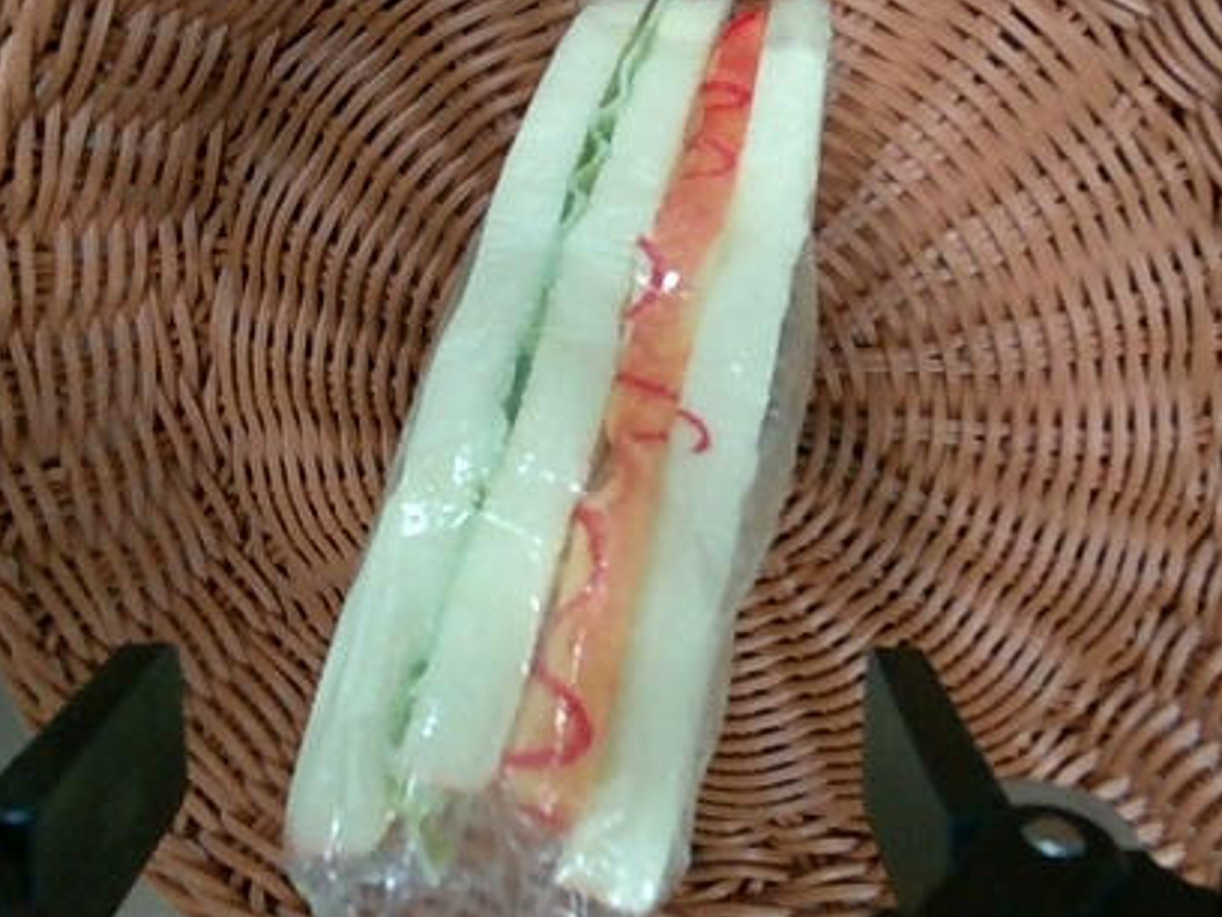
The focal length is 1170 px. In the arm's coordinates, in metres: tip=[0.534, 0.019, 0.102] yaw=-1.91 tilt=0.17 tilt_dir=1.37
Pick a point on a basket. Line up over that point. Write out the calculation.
Basket: at (1187, 433)
Where the gripper would land: (533, 663)
Error right in the picture ≈ 0.112 m
Error up in the picture ≈ 0.011 m
Picture right, in the arm's axes = (cos(yaw), sin(yaw)) = (cos(-1.91), sin(-1.91)) = (-0.333, -0.943)
Picture up, in the arm's axes = (-sin(yaw), cos(yaw)) = (0.943, -0.333)
Move = error right × picture right + error up × picture up = 0.112 × (-0.333, -0.943) + 0.011 × (0.943, -0.333) = (-0.027, -0.109) m
New position = tip + move = (0.534, 0.019) + (-0.027, -0.109) = (0.507, -0.090) m
Distance to move = √((-0.027)² + (-0.109)²) = 0.112 m
Lined up to begin with (within 0.02 m)? 0.112 ≥ 0.02, so no
